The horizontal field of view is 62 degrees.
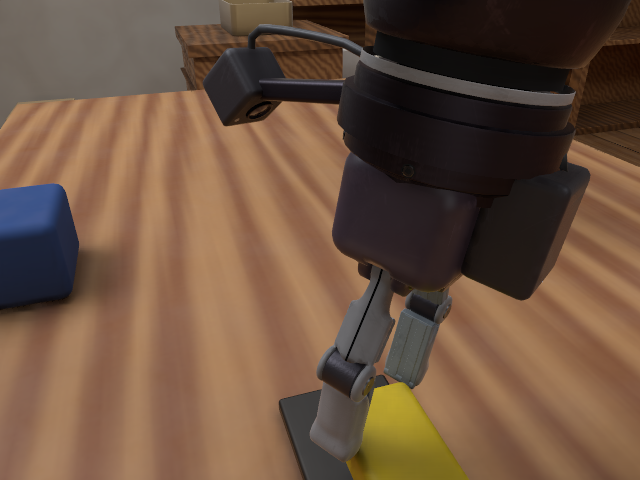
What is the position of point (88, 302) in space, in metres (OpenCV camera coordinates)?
(-0.159, 0.043, 0.364)

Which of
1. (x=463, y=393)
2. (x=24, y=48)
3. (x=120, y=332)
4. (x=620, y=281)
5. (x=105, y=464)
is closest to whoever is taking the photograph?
(x=105, y=464)

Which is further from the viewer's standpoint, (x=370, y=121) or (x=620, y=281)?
(x=620, y=281)

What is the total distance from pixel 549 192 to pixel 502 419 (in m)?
0.173

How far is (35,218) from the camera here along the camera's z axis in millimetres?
344

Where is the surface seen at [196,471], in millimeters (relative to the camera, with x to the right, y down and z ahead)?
(-57, 107, 245)

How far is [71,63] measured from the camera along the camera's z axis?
304.6cm

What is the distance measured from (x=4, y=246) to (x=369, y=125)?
0.288 metres

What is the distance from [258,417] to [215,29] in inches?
99.95

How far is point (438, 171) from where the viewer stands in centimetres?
13.9

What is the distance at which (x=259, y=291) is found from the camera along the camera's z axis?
1.227ft

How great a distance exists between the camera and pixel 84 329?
33.8 centimetres

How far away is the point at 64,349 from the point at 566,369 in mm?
297

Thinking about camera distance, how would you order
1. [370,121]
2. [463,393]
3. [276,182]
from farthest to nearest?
[276,182] > [463,393] > [370,121]

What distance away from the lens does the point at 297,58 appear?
90.09 inches

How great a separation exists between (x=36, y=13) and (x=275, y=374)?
327.3 centimetres

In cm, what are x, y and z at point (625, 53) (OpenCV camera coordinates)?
(190.9, -116.6, 330.3)

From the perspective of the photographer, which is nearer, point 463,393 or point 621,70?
point 463,393

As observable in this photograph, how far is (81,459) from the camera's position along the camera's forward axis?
0.252 meters

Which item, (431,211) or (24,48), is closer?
(431,211)

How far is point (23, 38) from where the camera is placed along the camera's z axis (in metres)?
2.918

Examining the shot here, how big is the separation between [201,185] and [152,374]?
0.908 ft

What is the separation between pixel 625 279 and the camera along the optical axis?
15.08 inches
